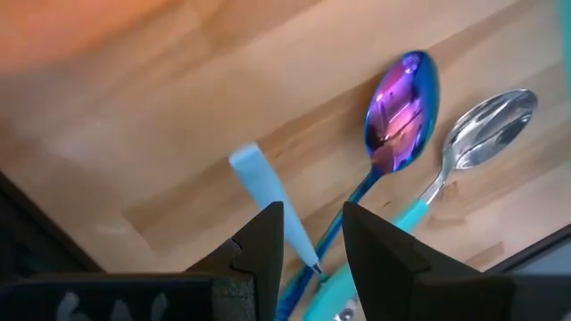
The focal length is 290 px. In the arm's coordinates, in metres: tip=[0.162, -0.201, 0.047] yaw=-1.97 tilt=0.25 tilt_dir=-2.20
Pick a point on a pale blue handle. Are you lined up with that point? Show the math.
Pale blue handle: at (259, 178)
Where the gripper would land: (281, 157)
Offset right in the picture: about -0.014 m
Offset up in the picture: about -0.009 m
Picture right, in the arm's axes = (cos(yaw), sin(yaw)) = (cos(-1.97), sin(-1.97)) = (-0.389, -0.921)
Picture up, in the arm's axes = (-sin(yaw), cos(yaw)) = (0.921, -0.389)
Move = offset right * picture right + offset up * picture up = -0.014 * (-0.389, -0.921) + (-0.009) * (0.921, -0.389) = (-0.003, 0.016) m
Target = tip + move = (0.162, -0.201) + (-0.003, 0.016) = (0.159, -0.185) m
Length of the move = sqrt((-0.003)^2 + 0.016^2) = 0.016 m
Lined up (within 0.02 m)? 0.016 < 0.02, so yes
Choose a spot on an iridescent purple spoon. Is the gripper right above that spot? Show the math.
Iridescent purple spoon: at (402, 106)
Where the gripper would land: (281, 157)
Offset right in the picture: about 0.061 m
Offset up in the picture: about 0.028 m
Picture right, in the arm's axes = (cos(yaw), sin(yaw)) = (cos(-1.97), sin(-1.97)) = (-0.389, -0.921)
Picture up, in the arm's axes = (-sin(yaw), cos(yaw)) = (0.921, -0.389)
Move = offset right * picture right + offset up * picture up = 0.061 * (-0.389, -0.921) + 0.028 * (0.921, -0.389) = (0.002, -0.067) m
Target = tip + move = (0.162, -0.201) + (0.002, -0.067) = (0.164, -0.268) m
Length of the move = sqrt(0.002^2 + (-0.067)^2) = 0.067 m
Lined up (within 0.02 m)? 0.067 >= 0.02, so no
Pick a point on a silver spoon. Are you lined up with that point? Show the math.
Silver spoon: at (491, 129)
Where the gripper would land: (281, 157)
Offset right in the picture: about 0.130 m
Offset up in the picture: about 0.009 m
Picture right, in the arm's axes = (cos(yaw), sin(yaw)) = (cos(-1.97), sin(-1.97)) = (-0.389, -0.921)
Picture up, in the arm's axes = (-sin(yaw), cos(yaw)) = (0.921, -0.389)
Move = offset right * picture right + offset up * picture up = 0.130 * (-0.389, -0.921) + 0.009 * (0.921, -0.389) = (-0.042, -0.123) m
Target = tip + move = (0.162, -0.201) + (-0.042, -0.123) = (0.120, -0.324) m
Length of the move = sqrt((-0.042)^2 + (-0.123)^2) = 0.130 m
Lined up (within 0.02 m)? 0.130 >= 0.02, so no
